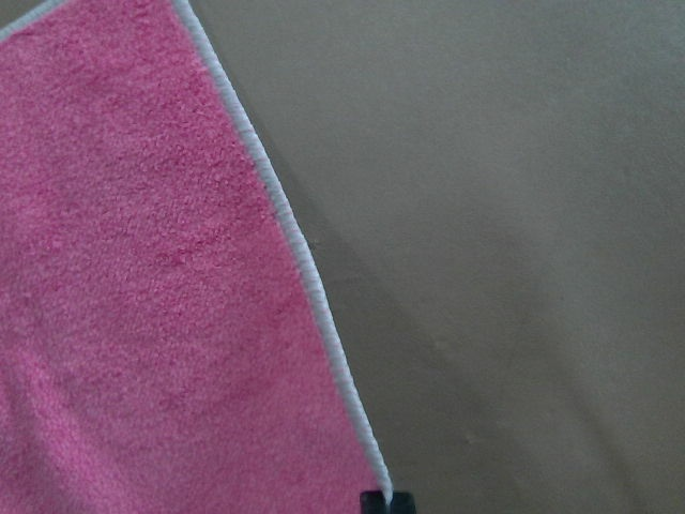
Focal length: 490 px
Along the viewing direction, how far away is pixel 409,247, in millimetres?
About 185 millimeters from the camera.
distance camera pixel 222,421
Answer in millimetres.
Roughly 186 millimeters.
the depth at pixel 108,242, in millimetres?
Somewhere near 195 millimeters.
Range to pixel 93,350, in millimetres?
Close to 193 millimeters.
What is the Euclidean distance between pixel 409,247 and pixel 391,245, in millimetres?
My estimate is 7 millimeters.
